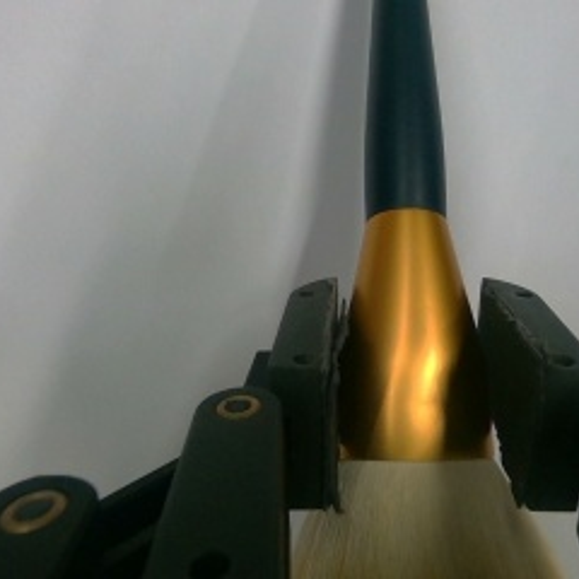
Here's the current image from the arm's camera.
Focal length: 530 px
### 3.9 centimetres of clearance, enough for the gold ferrule located at (x=411, y=372)?
Yes.

### What is the longest dimension of the gold ferrule located at (x=411, y=372), in centimetres? No need to be exact. Answer in a sentence.
The length of the gold ferrule located at (x=411, y=372) is about 4 centimetres.

